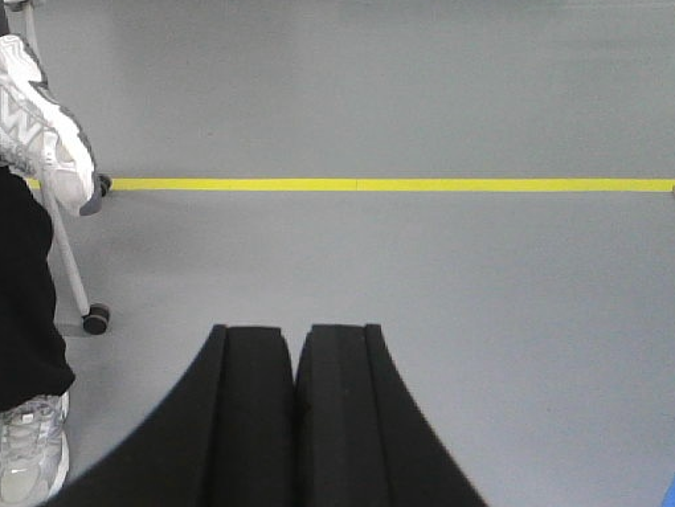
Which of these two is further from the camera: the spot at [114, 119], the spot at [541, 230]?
The spot at [114, 119].
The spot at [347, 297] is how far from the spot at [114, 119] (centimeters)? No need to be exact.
111 centimeters.
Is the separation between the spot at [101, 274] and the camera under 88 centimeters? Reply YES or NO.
NO.
